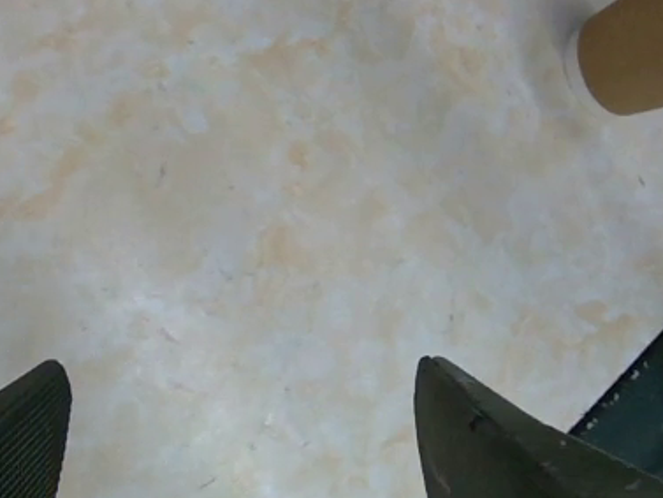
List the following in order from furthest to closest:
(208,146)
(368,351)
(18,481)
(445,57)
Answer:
1. (445,57)
2. (368,351)
3. (208,146)
4. (18,481)

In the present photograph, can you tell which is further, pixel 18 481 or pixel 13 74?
pixel 13 74

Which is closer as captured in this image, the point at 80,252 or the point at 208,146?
the point at 80,252

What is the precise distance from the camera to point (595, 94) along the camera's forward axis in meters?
0.491

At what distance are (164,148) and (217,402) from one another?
113 millimetres

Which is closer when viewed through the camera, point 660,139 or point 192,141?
point 192,141

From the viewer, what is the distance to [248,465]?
0.324 m

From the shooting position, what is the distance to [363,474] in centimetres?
35.8

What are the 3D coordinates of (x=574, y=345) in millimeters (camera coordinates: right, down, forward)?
(138, 56, 457)

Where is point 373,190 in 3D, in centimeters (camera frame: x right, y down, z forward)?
(2.0, -2.9, 39.2)

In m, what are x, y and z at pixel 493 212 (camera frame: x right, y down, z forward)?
(0.088, -0.020, 0.438)

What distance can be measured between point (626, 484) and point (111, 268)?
0.817 feet

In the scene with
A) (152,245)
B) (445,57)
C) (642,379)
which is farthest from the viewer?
(642,379)

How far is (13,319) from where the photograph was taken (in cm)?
27.8

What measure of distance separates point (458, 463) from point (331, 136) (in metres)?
0.279

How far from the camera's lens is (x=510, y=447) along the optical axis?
3.92 inches

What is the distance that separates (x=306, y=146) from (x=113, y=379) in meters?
0.148

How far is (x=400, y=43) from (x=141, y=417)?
24.4 cm

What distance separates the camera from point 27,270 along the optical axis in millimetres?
285

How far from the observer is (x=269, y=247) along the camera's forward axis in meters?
0.351

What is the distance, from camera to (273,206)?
0.355 m

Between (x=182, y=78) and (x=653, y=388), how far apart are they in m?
0.342

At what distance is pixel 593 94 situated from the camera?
1.615 ft
